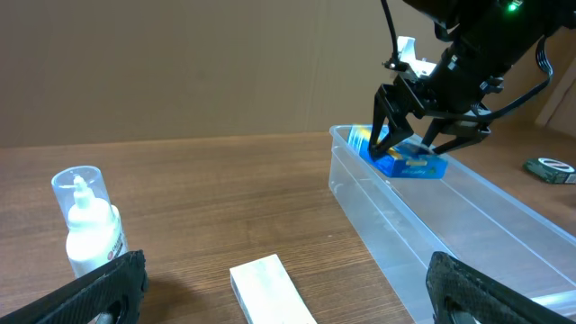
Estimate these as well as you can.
In the picture, is moving to the container at pixel <415, 216> from the centre a move away from or towards the right edge?
[A] away from
[B] towards
Answer: B
Imagine wiping the image blank with a sideways stroke beginning at the right border. Does the container at pixel <415, 216> vanish ahead of the centre point?
[A] no
[B] yes
Answer: B
Is the gripper's left side, from the camera's view, the side facing the white bottle at pixel <96, 244>?
[A] no
[B] yes
Answer: B
